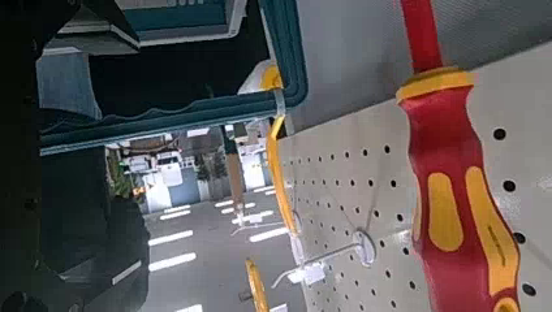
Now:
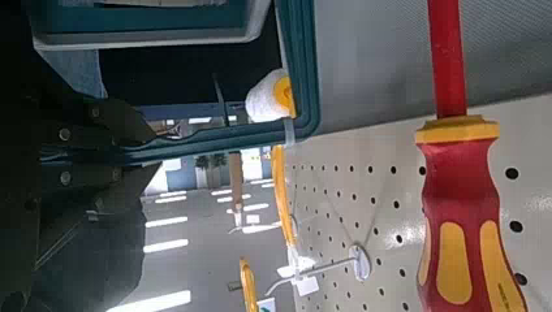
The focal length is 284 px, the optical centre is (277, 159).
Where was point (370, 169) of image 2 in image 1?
[365, 152]
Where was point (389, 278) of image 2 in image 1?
[394, 259]
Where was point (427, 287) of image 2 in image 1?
[421, 240]
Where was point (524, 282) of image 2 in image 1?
[522, 240]
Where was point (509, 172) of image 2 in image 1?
[497, 133]
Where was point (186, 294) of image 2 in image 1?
[198, 308]
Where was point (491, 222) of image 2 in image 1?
[475, 168]
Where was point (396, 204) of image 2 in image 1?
[393, 183]
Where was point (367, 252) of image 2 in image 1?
[370, 236]
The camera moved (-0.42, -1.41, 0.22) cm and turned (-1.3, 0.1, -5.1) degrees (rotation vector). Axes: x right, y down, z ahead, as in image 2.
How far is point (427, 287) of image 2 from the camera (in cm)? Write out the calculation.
Same point in image 1: (421, 240)
Lens distortion: small
With the camera's turn undone = (421, 240) rotated by (1.3, -0.1, 5.1) degrees = (412, 245)
Disparity in y = 245 - 287 = -42 px
Pixels from centre = 245 - 159 = 86 px
Depth = (focal length * move down - pixels from centre * move ahead) / disparity = (284 * (-1.41) - 86 * 0.22) / (-42) = (-400.44 - 18.92) / (-42) = -419.36 / (-42) = 10.0 cm
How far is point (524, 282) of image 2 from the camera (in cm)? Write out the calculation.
Same point in image 1: (522, 240)
Lens distortion: small
With the camera's turn undone = (522, 240) rotated by (1.3, -0.1, 5.1) degrees = (512, 254)
Disparity in y = 254 - 282 = -28 px
Pixels from centre = 254 - 159 = 95 px
Depth = (focal length * move down - pixels from centre * move ahead) / disparity = (284 * (-1.41) - 95 * 0.22) / (-28) = (-400.44 - 20.9) / (-28) = -421.34 / (-28) = 15.0 cm
